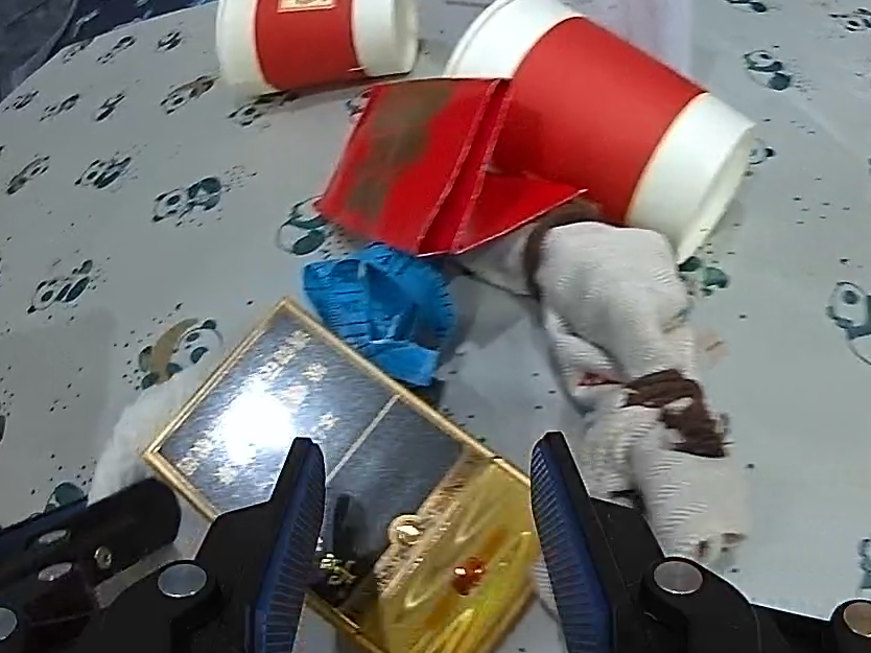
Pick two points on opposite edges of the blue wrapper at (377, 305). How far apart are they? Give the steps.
Actual size ≈ 4.8 cm
Edge pixels: (302, 272), (452, 339)
Size in pixels = √((452 - 302)² + (339 - 272)²) = 164 px
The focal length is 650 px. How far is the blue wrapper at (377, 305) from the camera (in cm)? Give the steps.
Depth = focal length × actual size / size in pixels = 650 × 4.8 / 164 = 19.0 cm
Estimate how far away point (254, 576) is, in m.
0.081
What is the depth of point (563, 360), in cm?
16.8
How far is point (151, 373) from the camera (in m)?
0.216
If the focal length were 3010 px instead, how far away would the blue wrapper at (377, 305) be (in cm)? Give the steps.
Depth = focal length × actual size / size in pixels = 3010 × 4.8 / 164 = 88.1 cm
